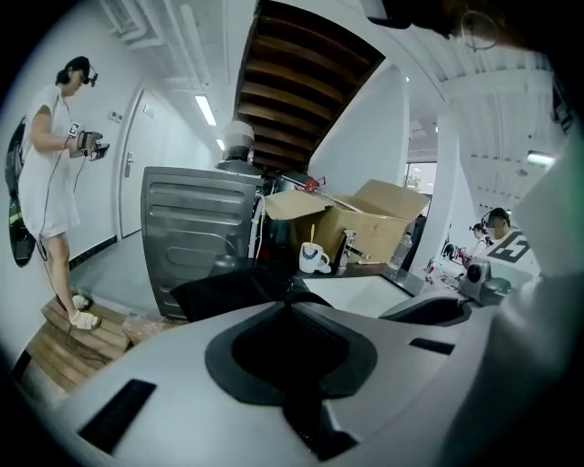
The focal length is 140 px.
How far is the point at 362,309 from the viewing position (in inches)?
13.59

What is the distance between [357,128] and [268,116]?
3.623 feet

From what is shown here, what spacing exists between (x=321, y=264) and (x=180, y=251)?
0.605m

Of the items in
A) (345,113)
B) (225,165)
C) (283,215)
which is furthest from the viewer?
(345,113)

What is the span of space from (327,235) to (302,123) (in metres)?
1.804

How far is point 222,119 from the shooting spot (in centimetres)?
247.0

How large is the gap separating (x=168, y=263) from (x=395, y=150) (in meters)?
1.699

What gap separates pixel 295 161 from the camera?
2313 mm

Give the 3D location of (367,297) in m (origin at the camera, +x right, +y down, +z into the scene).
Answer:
(0.260, 0.220, 0.411)

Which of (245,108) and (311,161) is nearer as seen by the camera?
(245,108)

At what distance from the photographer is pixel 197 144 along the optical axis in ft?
9.174

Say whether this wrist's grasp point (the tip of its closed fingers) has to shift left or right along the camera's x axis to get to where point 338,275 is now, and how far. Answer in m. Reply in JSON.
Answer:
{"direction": "right", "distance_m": 0.182}

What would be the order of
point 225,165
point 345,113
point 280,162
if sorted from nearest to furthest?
1. point 225,165
2. point 345,113
3. point 280,162

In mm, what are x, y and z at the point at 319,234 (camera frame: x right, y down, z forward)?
(133, 6, 627)

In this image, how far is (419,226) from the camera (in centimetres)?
138.6

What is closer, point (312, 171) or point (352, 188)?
point (352, 188)

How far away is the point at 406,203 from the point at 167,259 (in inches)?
54.61

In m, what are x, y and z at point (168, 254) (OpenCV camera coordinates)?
(-0.552, 0.093, 0.498)

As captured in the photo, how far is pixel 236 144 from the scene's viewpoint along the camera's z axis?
50.74 inches

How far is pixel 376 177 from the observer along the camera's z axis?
42.34 inches

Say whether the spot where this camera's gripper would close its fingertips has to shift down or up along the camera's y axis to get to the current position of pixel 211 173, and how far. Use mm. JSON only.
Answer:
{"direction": "up", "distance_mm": 290}

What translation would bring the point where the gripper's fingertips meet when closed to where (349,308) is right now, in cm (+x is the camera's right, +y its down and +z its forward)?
(15.8, 15.9, 23.3)

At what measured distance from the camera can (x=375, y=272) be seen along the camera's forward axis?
607 mm

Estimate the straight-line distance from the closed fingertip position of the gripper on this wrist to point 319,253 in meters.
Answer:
0.356

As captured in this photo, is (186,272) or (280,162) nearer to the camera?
(186,272)

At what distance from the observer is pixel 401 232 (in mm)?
674

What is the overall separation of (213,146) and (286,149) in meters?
3.039
